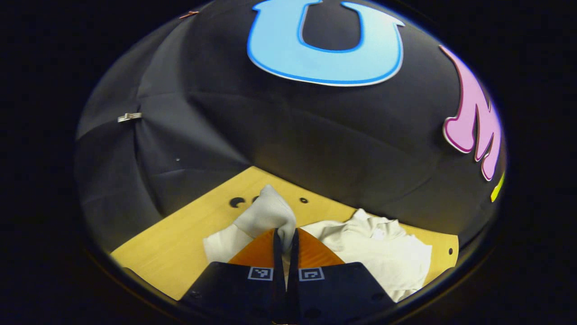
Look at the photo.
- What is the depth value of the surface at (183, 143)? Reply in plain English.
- Somewhere near 40.8 cm.
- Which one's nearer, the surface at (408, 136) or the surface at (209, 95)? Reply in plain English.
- Closer: the surface at (408, 136)
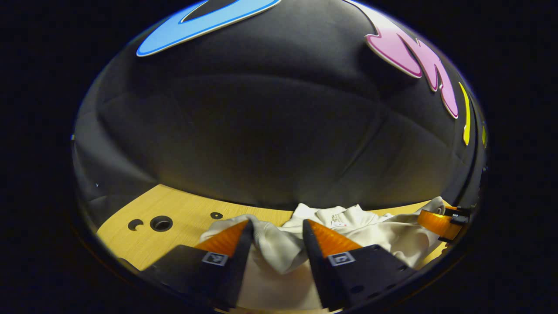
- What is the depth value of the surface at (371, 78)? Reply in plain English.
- Somewhere near 10.4 cm.
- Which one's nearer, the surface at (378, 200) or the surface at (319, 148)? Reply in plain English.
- Closer: the surface at (319, 148)
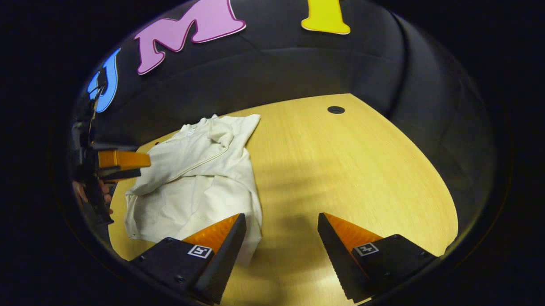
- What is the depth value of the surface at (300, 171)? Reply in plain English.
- Somewhere near 25.8 cm.
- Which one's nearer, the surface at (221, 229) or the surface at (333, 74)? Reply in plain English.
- Closer: the surface at (221, 229)
